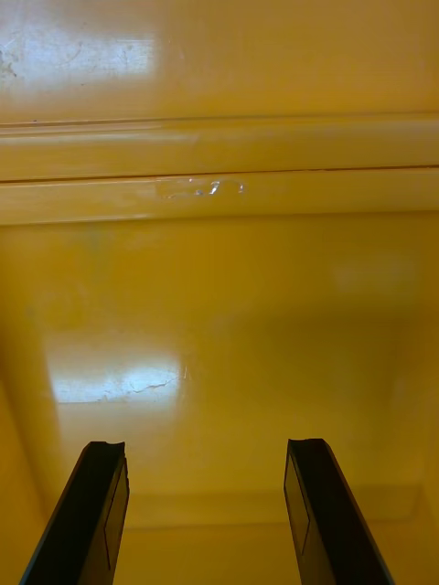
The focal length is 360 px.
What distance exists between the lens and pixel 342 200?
0.423ft

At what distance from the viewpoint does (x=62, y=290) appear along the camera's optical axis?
21.5 cm

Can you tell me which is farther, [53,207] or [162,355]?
[162,355]

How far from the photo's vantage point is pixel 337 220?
0.20 meters

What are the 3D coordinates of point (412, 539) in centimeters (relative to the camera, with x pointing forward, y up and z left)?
(28.1, -20.3, -16.0)

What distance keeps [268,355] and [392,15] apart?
0.19 meters

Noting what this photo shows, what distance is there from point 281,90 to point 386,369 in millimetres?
181

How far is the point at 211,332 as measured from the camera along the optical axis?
22.5cm

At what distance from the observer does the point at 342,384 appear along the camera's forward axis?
23.9 centimetres

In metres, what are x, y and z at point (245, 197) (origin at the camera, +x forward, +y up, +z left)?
(0.128, 0.031, -0.012)

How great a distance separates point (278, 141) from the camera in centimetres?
12.1

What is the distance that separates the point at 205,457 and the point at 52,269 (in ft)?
0.57

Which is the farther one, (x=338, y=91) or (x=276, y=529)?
(x=276, y=529)

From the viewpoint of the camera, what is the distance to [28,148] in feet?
0.39

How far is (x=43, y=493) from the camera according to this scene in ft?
0.93

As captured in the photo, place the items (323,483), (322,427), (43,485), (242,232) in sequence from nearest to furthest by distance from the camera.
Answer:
(323,483), (242,232), (322,427), (43,485)

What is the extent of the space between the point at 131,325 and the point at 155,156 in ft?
0.41

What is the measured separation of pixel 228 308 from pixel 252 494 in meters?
0.17

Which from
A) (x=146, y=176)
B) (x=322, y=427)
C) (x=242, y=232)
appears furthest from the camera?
(x=322, y=427)

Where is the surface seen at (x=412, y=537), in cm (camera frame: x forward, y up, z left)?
(28.2, -20.1, -16.1)

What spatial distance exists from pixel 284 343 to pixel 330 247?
6.6 centimetres

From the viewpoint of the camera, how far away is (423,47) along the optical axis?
0.17 m

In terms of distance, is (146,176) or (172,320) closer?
(146,176)
